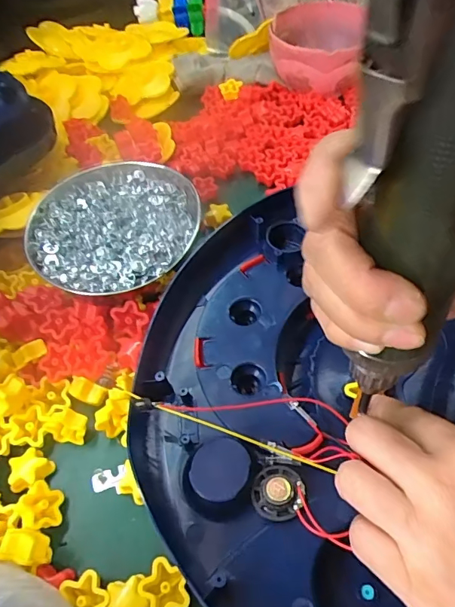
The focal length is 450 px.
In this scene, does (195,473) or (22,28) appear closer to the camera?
(195,473)

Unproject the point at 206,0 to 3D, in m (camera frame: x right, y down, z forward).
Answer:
(-0.028, -0.398, 0.591)

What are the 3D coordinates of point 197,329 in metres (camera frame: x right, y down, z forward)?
(-0.020, 0.017, 0.298)

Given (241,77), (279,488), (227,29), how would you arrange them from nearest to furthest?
(279,488), (241,77), (227,29)

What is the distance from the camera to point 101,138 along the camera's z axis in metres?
0.455

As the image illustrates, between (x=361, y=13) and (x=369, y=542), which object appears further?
(x=361, y=13)

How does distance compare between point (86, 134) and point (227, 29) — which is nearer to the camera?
point (86, 134)

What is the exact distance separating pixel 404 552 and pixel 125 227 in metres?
0.273

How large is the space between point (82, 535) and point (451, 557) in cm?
19.4

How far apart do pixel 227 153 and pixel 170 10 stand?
0.291 m

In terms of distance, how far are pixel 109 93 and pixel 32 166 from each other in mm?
147

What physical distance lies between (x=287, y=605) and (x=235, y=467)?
65 millimetres

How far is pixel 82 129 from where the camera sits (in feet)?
1.542

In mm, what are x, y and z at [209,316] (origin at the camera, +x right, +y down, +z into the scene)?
(-13, 9, 305)

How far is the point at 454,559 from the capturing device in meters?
0.170

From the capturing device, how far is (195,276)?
322 mm

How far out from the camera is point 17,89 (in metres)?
0.388

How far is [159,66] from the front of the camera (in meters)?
0.506

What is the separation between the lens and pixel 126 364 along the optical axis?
1.003 feet

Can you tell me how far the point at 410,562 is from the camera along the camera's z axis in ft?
0.576

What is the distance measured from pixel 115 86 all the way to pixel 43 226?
244 mm

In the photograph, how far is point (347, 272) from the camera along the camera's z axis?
0.513 ft

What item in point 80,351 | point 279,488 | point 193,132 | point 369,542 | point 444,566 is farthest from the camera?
point 193,132
